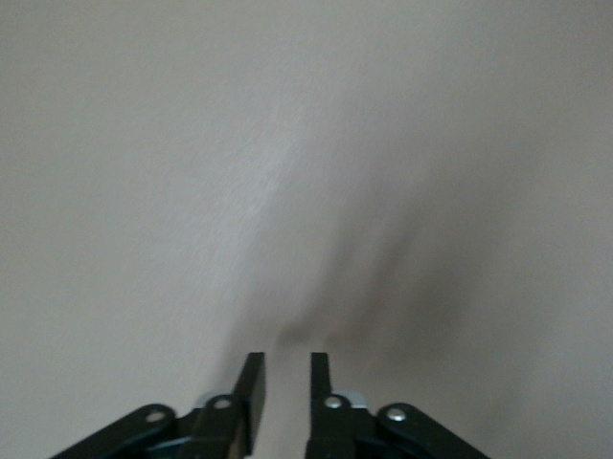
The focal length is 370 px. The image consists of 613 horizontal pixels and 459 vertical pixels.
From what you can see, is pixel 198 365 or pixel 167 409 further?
pixel 198 365

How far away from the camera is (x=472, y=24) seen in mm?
188

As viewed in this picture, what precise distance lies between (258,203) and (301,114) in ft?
0.165

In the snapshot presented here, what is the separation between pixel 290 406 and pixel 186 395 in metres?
0.054

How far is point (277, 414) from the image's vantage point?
190mm

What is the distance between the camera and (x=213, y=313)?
0.190m

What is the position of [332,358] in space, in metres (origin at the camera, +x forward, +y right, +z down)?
(0.190, 0.012, 0.064)

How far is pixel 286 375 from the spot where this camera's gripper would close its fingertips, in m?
0.028

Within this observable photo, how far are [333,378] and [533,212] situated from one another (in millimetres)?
133

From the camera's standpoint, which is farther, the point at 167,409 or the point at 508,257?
the point at 508,257

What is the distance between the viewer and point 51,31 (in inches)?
7.45

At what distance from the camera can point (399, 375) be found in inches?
7.46

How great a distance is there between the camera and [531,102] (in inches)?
7.39

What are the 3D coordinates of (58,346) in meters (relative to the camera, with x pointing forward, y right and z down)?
(0.191, -0.130, 0.059)

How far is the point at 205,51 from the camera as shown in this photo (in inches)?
7.43

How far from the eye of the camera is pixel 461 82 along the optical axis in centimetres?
18.8

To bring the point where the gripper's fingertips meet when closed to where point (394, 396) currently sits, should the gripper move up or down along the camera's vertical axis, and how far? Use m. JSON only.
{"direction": "down", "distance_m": 0.021}

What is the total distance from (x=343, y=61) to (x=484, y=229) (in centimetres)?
11.2

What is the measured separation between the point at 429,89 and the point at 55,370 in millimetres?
241

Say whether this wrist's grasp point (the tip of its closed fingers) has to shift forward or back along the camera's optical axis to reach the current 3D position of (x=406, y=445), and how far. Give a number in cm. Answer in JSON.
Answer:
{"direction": "back", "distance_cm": 6.6}

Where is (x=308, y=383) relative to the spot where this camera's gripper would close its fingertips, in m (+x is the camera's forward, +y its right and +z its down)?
(0.026, 0.010, 0.015)

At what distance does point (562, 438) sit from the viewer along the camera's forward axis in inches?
7.45

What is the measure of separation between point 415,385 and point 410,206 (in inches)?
3.64

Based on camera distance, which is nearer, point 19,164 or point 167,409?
point 167,409

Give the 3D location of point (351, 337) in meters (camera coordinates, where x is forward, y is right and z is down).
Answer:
(0.190, 0.021, 0.053)
